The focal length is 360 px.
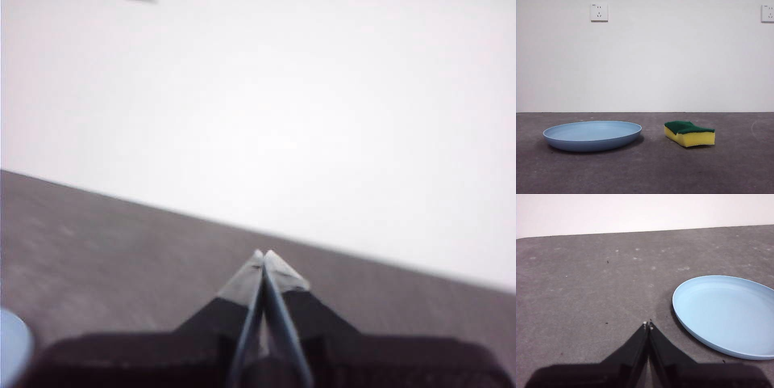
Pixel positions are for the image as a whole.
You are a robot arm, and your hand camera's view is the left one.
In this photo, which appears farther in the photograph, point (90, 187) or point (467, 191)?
point (90, 187)

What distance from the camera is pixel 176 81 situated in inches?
30.46

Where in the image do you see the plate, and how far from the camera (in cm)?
(12,348), 42.8 cm

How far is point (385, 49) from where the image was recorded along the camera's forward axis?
65.5 centimetres

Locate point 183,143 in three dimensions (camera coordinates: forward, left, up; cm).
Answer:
(82.3, 18.3, 11.2)

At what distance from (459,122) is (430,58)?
0.128 m

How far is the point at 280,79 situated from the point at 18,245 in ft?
1.851

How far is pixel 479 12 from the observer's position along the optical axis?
599mm

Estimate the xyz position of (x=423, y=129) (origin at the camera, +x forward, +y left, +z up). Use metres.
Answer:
(0.687, -0.300, 0.120)

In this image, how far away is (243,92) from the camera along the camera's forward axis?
0.747 meters

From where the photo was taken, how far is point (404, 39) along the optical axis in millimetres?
642

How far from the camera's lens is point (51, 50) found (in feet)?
2.669

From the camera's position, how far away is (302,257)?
30.22 inches

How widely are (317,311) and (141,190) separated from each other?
0.862 m

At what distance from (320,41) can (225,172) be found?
337mm

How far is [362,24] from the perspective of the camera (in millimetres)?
649

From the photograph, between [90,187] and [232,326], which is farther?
[90,187]

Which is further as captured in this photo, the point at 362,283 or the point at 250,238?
the point at 250,238
